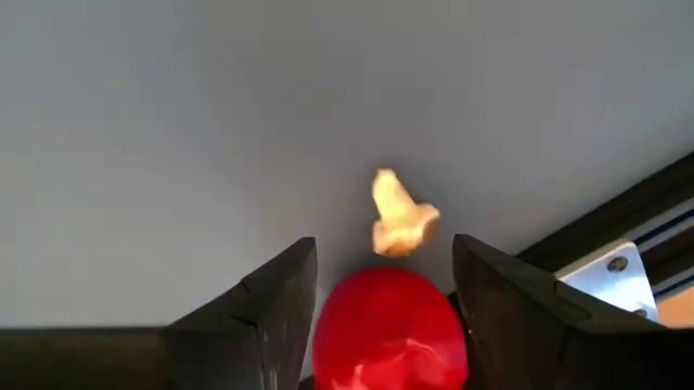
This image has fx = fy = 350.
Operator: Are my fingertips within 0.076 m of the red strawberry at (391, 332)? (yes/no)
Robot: yes
